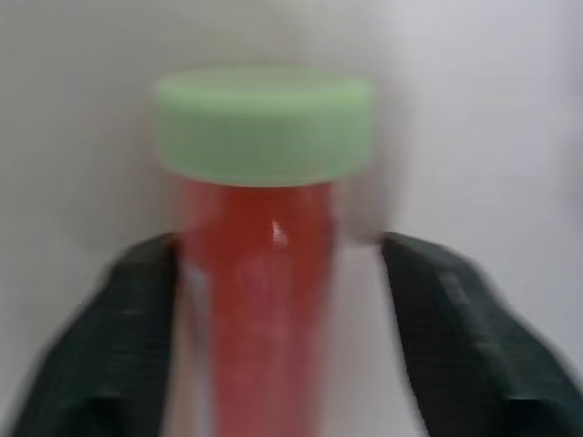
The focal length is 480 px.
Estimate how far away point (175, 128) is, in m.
0.078
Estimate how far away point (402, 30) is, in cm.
8.6
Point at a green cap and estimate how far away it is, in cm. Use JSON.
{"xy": [262, 126], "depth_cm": 7.2}
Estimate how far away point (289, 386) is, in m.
0.098
